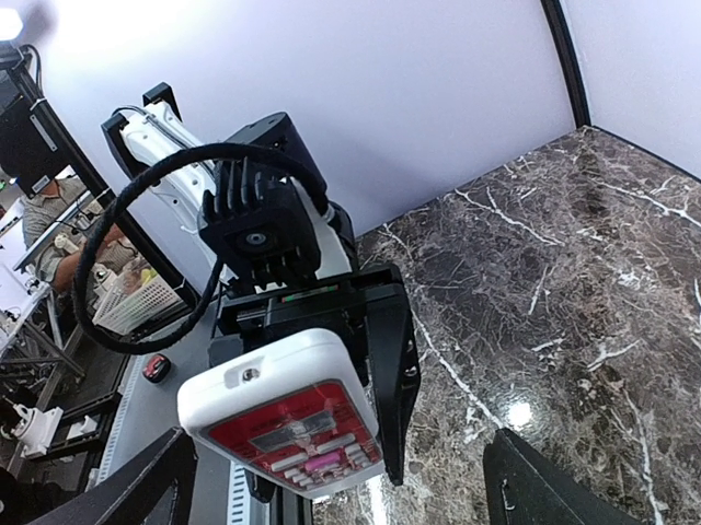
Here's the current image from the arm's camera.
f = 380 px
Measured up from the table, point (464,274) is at 0mm.
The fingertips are 292mm off the table.
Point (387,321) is 264mm above the table.
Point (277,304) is 278mm above the table.
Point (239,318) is 281mm above the table.
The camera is 379mm above the table.
